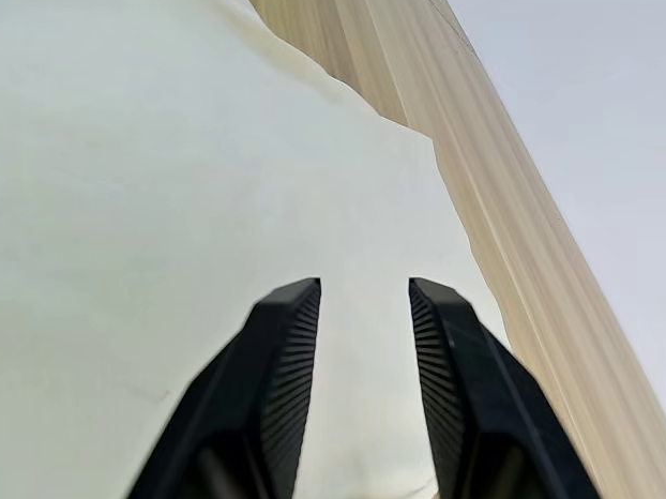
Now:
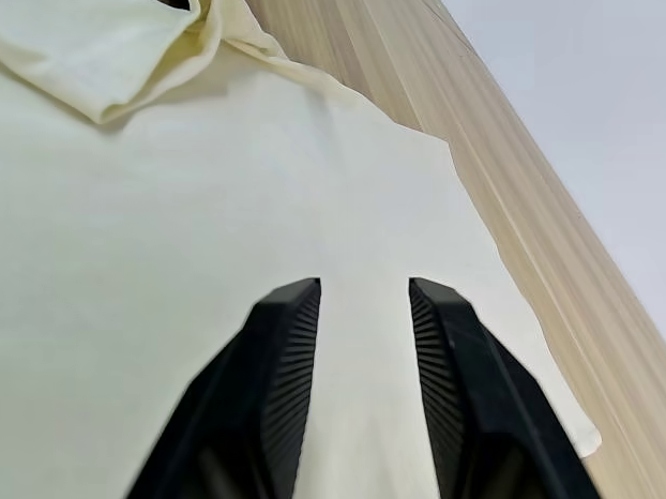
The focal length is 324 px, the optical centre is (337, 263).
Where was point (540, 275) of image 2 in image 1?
[510, 273]
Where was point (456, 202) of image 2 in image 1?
[435, 199]
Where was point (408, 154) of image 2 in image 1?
[391, 149]
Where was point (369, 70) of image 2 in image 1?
[361, 61]
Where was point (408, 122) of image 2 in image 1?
[395, 117]
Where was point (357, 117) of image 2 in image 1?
[343, 109]
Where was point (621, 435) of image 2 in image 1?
[571, 426]
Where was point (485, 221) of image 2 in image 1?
[462, 218]
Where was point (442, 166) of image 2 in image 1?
[425, 162]
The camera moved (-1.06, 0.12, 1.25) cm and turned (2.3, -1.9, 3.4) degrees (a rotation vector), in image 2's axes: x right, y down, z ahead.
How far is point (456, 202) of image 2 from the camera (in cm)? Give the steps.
Match in image 1: (435, 199)
Lens distortion: small
With the camera's turn undone = (435, 199) rotated by (-2.3, 1.9, -3.4) degrees = (442, 206)
Disparity in x = 442 - 456 = -14 px
Pixels from centre = 442 - 337 = 105 px
Depth = (focal length × move right - pixels from centre × move ahead) / disparity = (324 × (-1.06) - 105 × 1.25) / (-14) = (-343.44 - 131.25) / (-14) = -474.69 / (-14) = 33.9 cm
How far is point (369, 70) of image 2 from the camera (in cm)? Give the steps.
Match in image 1: (361, 61)
Lens distortion: small
With the camera's turn undone = (361, 61) rotated by (-2.3, 1.9, -3.4) degrees = (360, 77)
Disparity in x = 360 - 369 = -9 px, too small to triangulate
Depth by eye ≈ 38.2 cm
